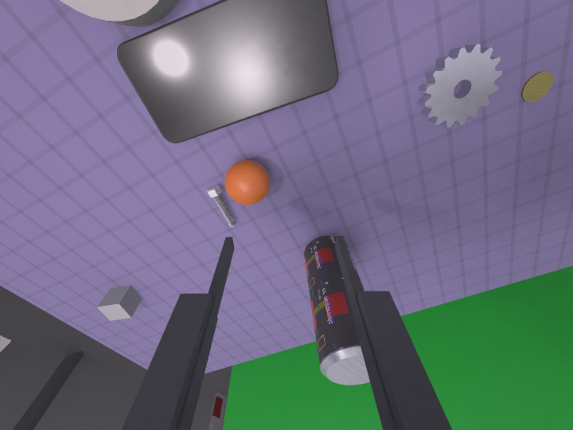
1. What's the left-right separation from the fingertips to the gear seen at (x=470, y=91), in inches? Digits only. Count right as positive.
5.8
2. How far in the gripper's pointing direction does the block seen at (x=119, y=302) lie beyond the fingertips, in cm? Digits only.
5.7
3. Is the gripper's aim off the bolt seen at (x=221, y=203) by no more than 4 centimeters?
No.
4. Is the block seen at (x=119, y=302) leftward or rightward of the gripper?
left
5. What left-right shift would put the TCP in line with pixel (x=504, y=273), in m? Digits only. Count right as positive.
0.299
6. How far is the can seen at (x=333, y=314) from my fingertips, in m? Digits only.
0.078
